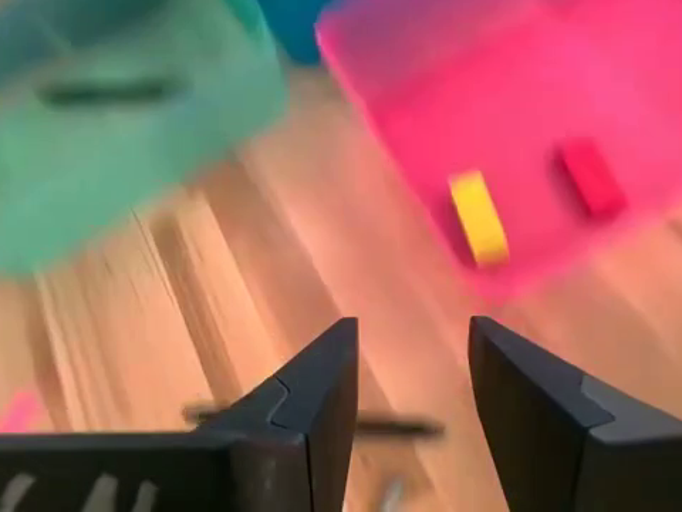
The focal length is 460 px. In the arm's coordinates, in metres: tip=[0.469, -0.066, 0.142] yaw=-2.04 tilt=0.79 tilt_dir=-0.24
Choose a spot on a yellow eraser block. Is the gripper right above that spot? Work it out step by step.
Yellow eraser block: at (482, 225)
Spot straight below the gripper: (458, 401)
Error right in the picture: about 0.020 m
Error up in the picture: about 0.094 m
Picture right, in the arm's axes = (cos(yaw), sin(yaw)) = (cos(-2.04), sin(-2.04)) = (-0.452, -0.892)
Picture up, in the arm's axes = (-sin(yaw), cos(yaw)) = (0.892, -0.452)
Move = error right * picture right + error up * picture up = 0.020 * (-0.452, -0.892) + 0.094 * (0.892, -0.452) = (0.075, -0.060) m
Target = tip + move = (0.469, -0.066) + (0.075, -0.060) = (0.544, -0.126) m
Distance to move = sqrt(0.075^2 + (-0.060)^2) = 0.096 m
Lined up (within 0.02 m)? 0.096 >= 0.02, so no
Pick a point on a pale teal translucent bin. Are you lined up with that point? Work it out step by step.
Pale teal translucent bin: at (36, 169)
Spot straight below the gripper: (458, 401)
Error right in the picture: about -0.312 m
Error up in the picture: about 0.178 m
Picture right, in the arm's axes = (cos(yaw), sin(yaw)) = (cos(-2.04), sin(-2.04)) = (-0.452, -0.892)
Picture up, in the arm's axes = (-sin(yaw), cos(yaw)) = (0.892, -0.452)
Move = error right * picture right + error up * picture up = -0.312 * (-0.452, -0.892) + 0.178 * (0.892, -0.452) = (0.300, 0.198) m
Target = tip + move = (0.469, -0.066) + (0.300, 0.198) = (0.769, 0.132) m
Distance to move = sqrt(0.300^2 + 0.198^2) = 0.359 m
Lined up (within 0.02 m)? 0.359 >= 0.02, so no
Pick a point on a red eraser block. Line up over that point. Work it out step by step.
Red eraser block: at (588, 171)
Spot straight below the gripper: (458, 401)
Error right in the picture: about 0.083 m
Error up in the picture: about 0.123 m
Picture right, in the arm's axes = (cos(yaw), sin(yaw)) = (cos(-2.04), sin(-2.04)) = (-0.452, -0.892)
Picture up, in the arm's axes = (-sin(yaw), cos(yaw)) = (0.892, -0.452)
Move = error right * picture right + error up * picture up = 0.083 * (-0.452, -0.892) + 0.123 * (0.892, -0.452) = (0.072, -0.130) m
Target = tip + move = (0.469, -0.066) + (0.072, -0.130) = (0.541, -0.196) m
Distance to move = sqrt(0.072^2 + (-0.130)^2) = 0.149 m
Lined up to begin with (within 0.02 m)? 0.149 >= 0.02, so no
